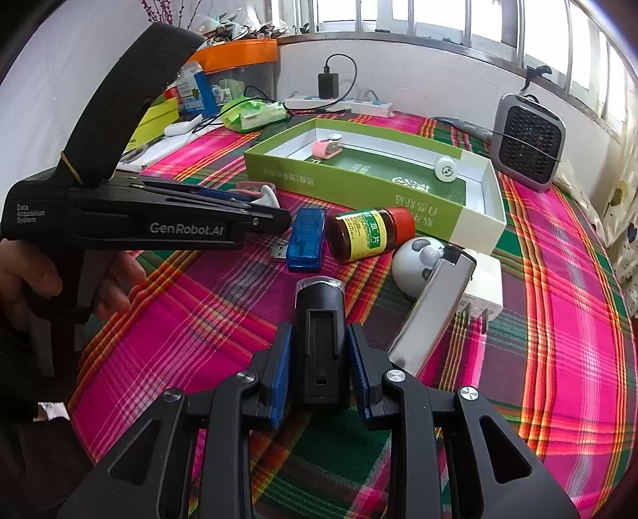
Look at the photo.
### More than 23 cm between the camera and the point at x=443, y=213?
no

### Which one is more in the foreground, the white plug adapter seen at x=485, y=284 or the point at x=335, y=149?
white plug adapter seen at x=485, y=284

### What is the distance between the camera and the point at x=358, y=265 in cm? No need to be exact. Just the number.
16

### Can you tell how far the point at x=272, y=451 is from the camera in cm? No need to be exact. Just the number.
9

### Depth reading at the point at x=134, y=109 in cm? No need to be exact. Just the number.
6

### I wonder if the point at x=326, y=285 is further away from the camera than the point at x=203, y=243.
yes

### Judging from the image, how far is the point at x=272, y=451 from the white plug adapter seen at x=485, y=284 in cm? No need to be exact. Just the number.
15

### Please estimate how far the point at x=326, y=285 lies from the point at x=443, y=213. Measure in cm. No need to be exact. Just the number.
11

